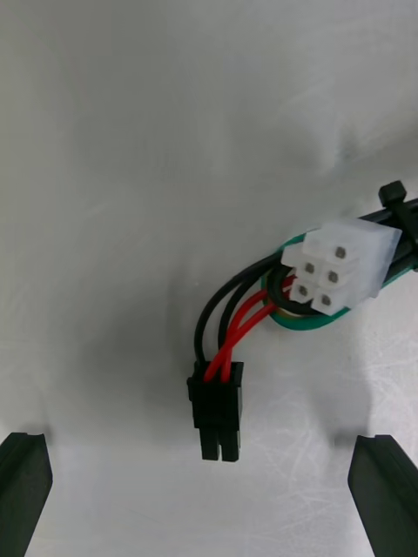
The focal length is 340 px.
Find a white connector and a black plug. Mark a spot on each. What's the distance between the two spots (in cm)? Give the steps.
White connector: at (335, 265), depth ~ 5.4 cm
Black plug: at (217, 412), depth ~ 9.2 cm
Offset across the image ~ 4.2 cm
Depth offset = 9.2 - 5.4 = 3.8 cm
Total distance = sqrt(offset across the image**2 + depth offset**2) = sqrt(4.2**2 + 3.8**2) = 5.7 cm
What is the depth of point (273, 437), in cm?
10.9
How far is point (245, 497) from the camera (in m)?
0.116
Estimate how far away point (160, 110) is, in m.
0.079
